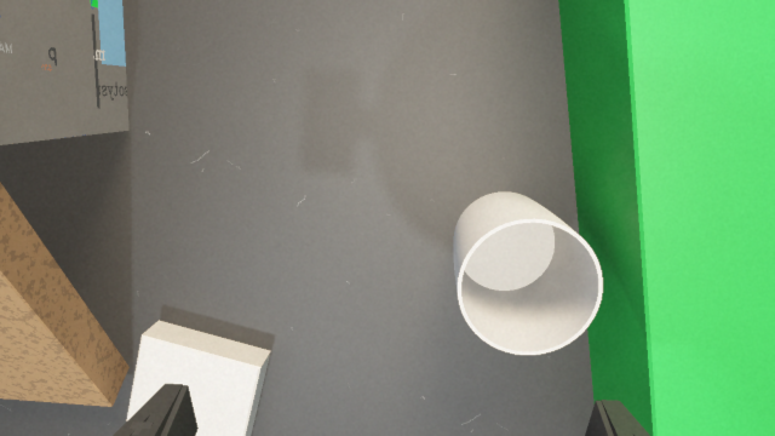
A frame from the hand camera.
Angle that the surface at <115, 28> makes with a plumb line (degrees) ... 0 deg
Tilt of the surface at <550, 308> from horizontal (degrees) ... 89 deg
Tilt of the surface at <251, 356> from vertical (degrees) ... 0 deg
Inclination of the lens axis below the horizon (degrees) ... 77 deg
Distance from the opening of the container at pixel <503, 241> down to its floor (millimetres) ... 51 millimeters
